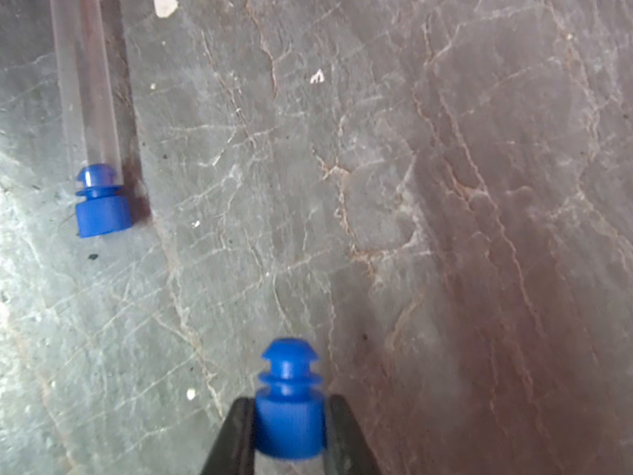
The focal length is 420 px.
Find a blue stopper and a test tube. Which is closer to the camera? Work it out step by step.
Blue stopper: pixel (287, 436), depth ≈ 8.7 cm
Test tube: pixel (83, 70), depth ≈ 14.2 cm
Comparison: 8.7 < 14.2
Answer: blue stopper
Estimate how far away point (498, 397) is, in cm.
16.3
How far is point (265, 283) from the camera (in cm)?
15.0
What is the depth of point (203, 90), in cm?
15.1
